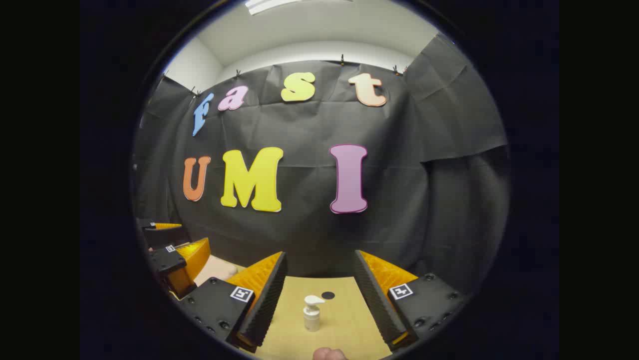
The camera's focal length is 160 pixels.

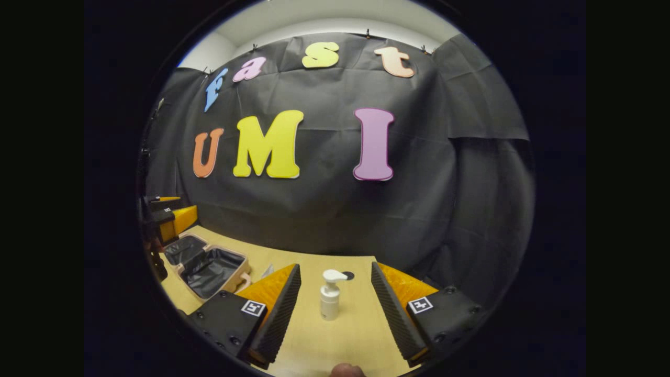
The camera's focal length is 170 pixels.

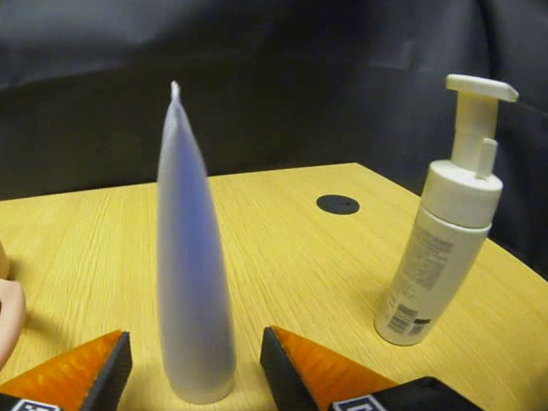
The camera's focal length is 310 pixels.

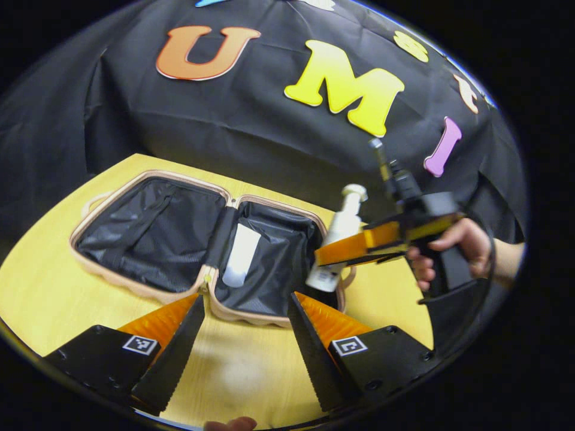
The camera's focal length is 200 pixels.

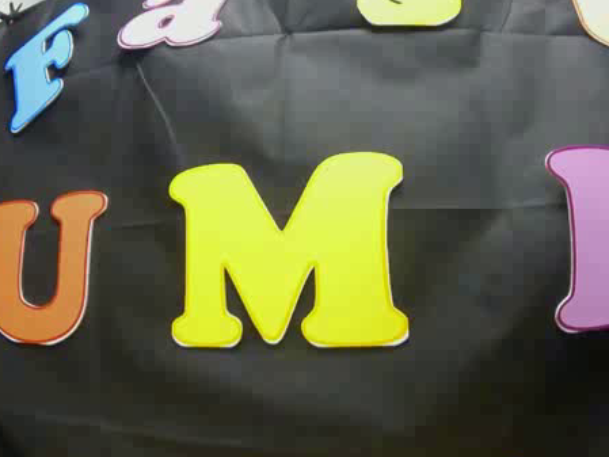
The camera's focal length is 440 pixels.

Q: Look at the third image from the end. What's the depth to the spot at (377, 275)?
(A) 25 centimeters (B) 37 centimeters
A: (A)
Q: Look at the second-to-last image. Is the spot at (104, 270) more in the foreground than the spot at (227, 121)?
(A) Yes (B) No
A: (A)
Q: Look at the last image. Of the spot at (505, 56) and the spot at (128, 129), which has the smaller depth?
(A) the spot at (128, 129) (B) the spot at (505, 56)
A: (B)
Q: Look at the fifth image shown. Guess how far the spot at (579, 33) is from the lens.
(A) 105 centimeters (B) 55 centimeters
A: (B)
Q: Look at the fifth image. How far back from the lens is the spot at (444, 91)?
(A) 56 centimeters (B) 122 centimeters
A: (A)
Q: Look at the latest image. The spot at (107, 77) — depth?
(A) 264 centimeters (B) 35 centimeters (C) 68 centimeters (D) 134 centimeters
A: (C)
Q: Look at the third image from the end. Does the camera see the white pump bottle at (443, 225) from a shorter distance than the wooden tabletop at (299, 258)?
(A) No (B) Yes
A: (B)
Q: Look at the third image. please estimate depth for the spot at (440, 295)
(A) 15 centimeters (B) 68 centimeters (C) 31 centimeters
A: (A)
